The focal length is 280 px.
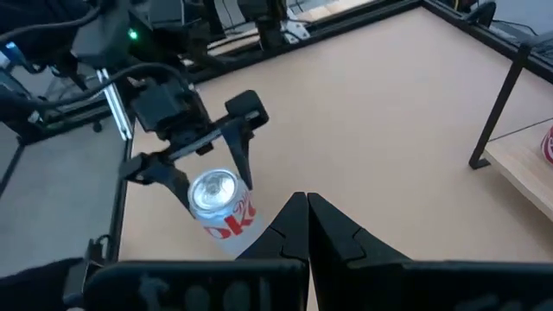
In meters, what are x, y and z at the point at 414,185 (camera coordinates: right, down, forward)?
(0.182, 0.038, 0.380)

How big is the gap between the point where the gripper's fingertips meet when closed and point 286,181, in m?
0.324

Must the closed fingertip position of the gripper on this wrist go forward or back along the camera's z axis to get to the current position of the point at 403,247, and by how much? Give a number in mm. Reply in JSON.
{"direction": "forward", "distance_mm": 221}

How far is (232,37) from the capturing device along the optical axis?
0.754m

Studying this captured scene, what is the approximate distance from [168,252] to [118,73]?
0.816 ft

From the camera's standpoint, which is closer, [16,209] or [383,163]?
[383,163]

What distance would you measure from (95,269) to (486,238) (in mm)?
481

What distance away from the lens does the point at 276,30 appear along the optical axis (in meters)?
0.642

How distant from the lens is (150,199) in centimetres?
47.1

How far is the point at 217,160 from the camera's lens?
495 millimetres

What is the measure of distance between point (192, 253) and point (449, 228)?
333 mm

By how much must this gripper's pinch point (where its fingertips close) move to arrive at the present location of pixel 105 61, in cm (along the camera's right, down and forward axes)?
(-17.7, -11.0, 15.6)

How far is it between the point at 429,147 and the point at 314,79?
268 mm

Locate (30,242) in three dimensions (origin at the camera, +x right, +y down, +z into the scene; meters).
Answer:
(-1.399, 0.476, 1.551)

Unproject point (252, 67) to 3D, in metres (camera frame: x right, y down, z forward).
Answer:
(-0.065, -0.211, 0.660)

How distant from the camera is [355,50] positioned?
61.6 centimetres

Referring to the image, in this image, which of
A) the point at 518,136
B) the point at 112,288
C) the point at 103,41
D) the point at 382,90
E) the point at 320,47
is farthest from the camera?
the point at 320,47

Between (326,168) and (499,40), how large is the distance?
418 mm

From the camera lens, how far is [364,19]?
2.182ft

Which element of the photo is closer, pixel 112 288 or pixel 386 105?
pixel 112 288

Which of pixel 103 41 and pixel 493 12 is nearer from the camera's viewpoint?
pixel 103 41

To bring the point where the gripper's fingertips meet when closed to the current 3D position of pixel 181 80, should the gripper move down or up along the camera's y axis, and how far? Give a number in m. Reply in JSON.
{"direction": "up", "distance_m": 0.096}

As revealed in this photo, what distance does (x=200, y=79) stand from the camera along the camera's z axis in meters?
0.663

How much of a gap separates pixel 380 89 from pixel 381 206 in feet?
0.819

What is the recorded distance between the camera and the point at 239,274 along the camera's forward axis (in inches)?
1.35

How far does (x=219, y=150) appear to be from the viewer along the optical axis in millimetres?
509

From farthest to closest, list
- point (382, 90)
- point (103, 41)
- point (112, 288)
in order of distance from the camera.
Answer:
1. point (382, 90)
2. point (103, 41)
3. point (112, 288)
